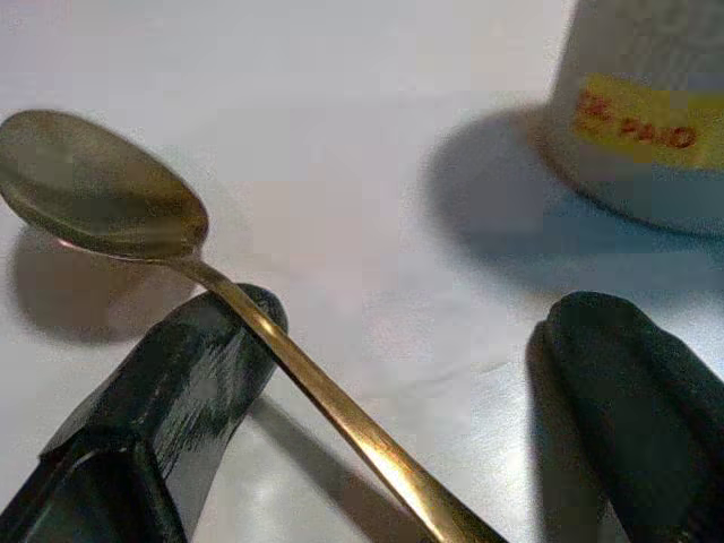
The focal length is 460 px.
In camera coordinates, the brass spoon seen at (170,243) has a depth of eleven centimetres.
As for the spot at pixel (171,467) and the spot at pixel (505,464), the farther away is the spot at pixel (505,464).
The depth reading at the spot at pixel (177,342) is seven centimetres.
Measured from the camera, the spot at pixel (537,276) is eleven centimetres away.
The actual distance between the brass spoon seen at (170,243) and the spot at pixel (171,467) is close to six centimetres.
